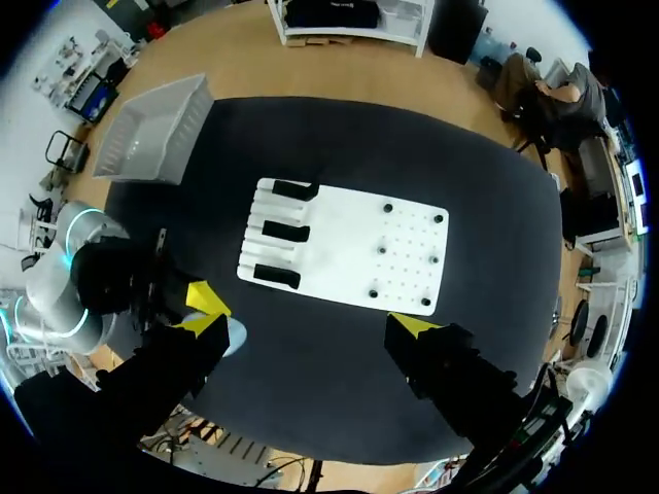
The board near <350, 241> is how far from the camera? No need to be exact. 12 in
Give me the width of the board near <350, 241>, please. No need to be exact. 6 in
